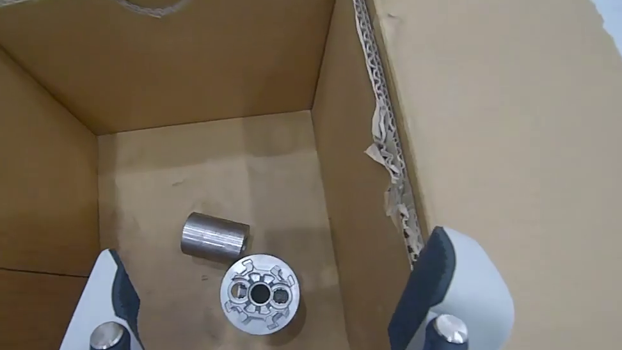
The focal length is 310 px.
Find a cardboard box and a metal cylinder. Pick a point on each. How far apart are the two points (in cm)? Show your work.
Cardboard box: pixel (142, 55), depth: about 21.1 cm
Metal cylinder: pixel (207, 236), depth: about 25.0 cm
Difference across the image: about 13.6 cm
Depth difference = 25.0 - 21.1 = 3.9 cm
Total distance = sqrt(difference across the image^2 + depth difference^2) = sqrt(13.6^2 + 3.9^2) = 14.1 cm
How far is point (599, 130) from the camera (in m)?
0.133
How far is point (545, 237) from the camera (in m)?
0.125
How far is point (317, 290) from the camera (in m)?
0.273
